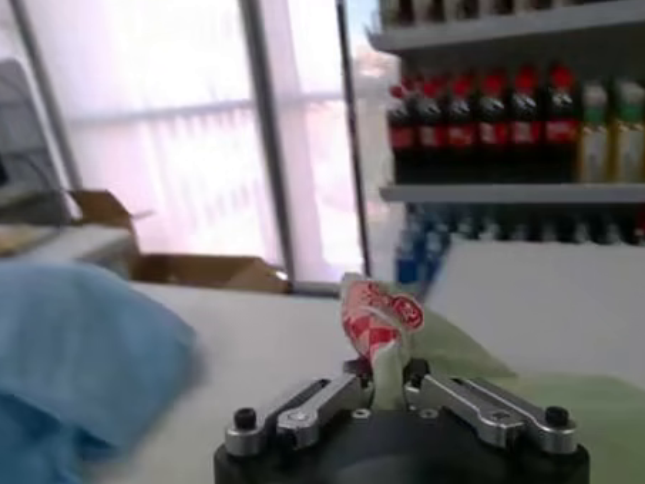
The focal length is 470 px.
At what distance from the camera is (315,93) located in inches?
72.31

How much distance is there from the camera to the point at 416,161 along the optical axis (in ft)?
3.74

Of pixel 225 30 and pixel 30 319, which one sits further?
pixel 225 30

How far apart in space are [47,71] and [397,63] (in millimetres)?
1777

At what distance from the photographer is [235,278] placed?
2079mm

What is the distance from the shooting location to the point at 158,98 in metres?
2.14

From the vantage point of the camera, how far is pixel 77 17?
2.16 meters

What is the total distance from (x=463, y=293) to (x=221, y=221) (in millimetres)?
1876

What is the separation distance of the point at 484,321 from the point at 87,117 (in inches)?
94.18

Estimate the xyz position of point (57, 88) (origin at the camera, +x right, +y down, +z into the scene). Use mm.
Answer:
(-1263, -730, 2348)

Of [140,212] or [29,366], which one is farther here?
[140,212]

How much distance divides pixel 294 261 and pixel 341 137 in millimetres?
626

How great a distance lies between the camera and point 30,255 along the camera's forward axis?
2.707 feet

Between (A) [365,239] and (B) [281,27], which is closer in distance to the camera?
(A) [365,239]

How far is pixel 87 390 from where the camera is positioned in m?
0.36

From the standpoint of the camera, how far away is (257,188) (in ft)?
6.92

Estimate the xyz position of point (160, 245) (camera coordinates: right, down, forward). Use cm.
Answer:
(-82.1, 2.0, 245.4)
